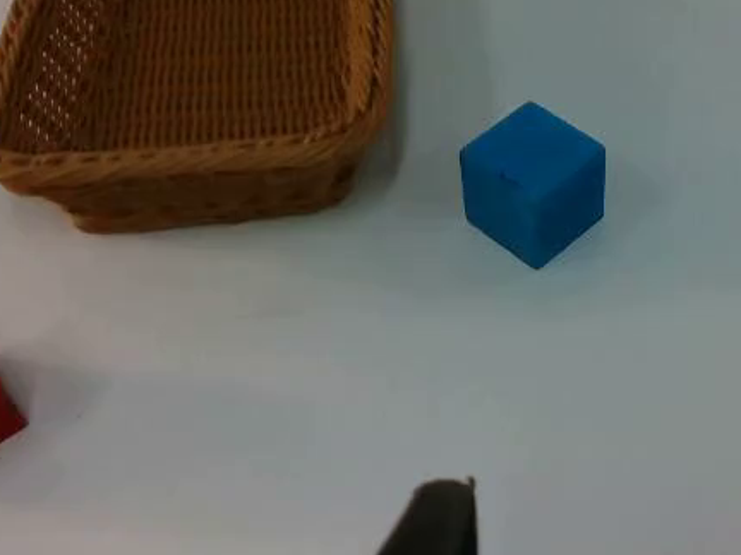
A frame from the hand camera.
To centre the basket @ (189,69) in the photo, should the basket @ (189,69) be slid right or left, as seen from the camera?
right

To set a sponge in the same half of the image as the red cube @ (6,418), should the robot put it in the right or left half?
left

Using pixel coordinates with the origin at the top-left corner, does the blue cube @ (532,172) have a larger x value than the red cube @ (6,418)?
yes

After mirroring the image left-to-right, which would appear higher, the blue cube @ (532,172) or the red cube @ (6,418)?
the blue cube

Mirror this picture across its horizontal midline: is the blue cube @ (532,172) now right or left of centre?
right

